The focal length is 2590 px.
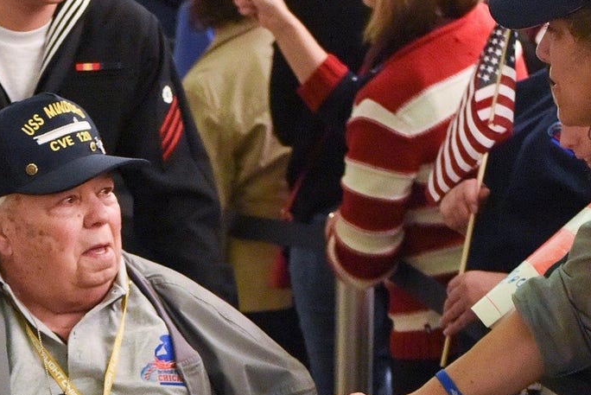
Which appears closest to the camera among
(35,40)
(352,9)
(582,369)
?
(582,369)

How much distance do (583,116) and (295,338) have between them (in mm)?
4838

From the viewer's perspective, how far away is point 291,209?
830 centimetres

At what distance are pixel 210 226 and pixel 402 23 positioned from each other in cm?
72

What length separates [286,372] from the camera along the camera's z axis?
227 inches

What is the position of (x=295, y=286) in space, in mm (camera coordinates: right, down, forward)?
(-1, 287, 8346)

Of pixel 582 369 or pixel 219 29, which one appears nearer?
pixel 582 369

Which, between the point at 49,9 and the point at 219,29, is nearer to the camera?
the point at 49,9

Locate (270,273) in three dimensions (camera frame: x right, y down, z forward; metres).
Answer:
(-0.08, 0.26, 8.89)

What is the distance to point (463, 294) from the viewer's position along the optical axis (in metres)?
6.10

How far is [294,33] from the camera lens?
7547mm

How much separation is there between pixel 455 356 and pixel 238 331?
3.18ft

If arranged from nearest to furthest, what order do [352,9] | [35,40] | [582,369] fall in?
[582,369] < [35,40] < [352,9]

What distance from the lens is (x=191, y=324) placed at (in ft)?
18.7

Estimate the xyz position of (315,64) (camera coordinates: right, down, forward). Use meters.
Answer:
(0.06, -0.38, 7.49)

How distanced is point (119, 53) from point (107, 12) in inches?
4.6

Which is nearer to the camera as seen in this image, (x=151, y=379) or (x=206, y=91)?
(x=151, y=379)

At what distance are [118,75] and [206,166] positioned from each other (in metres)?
0.48

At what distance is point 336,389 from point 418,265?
1414 millimetres

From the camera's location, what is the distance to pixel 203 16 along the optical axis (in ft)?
29.1

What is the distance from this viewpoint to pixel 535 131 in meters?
6.19

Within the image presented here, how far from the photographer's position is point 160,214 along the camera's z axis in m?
6.53

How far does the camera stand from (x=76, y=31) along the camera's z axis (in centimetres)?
625
